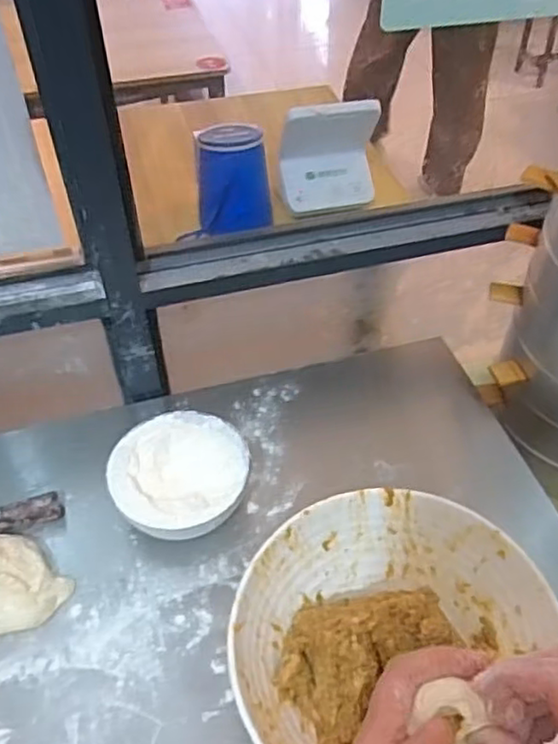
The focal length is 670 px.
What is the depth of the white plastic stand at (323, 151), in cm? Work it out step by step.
Endpoints: (327, 103), (327, 212)
Physical size ≈ 13.2 cm
Apparent size = 212 - 103 = 109 px
Depth = focal length · physical size / apparent size = 670 · 13.2 / 109 = 81.1 cm
